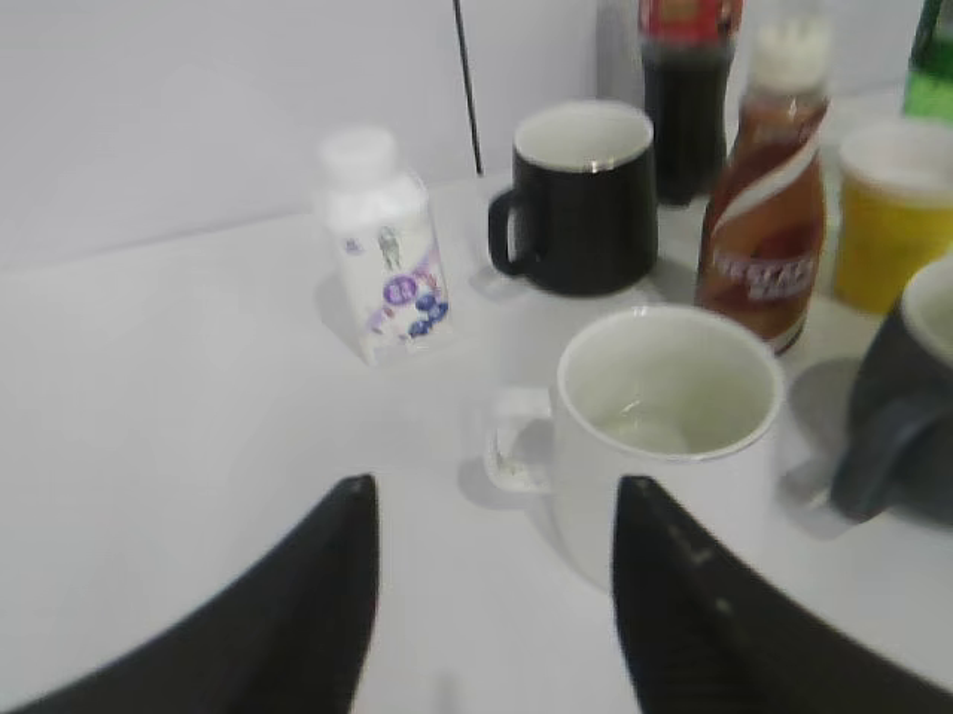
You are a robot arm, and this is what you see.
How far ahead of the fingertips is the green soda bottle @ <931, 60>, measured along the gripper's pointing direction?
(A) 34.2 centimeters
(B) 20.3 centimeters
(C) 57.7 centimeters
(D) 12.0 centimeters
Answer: (A) 34.2 centimeters
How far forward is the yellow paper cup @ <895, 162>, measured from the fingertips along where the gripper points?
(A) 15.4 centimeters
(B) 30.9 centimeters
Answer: (B) 30.9 centimeters
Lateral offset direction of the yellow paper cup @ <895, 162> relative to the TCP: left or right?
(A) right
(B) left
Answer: (A) right
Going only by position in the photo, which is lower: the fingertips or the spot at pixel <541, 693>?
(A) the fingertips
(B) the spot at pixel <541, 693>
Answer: (B) the spot at pixel <541, 693>
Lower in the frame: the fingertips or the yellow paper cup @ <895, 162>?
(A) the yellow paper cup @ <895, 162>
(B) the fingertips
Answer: (B) the fingertips
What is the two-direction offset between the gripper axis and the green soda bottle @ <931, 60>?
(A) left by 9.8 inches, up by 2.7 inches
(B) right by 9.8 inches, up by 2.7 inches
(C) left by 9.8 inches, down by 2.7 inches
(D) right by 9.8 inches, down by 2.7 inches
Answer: (B) right by 9.8 inches, up by 2.7 inches
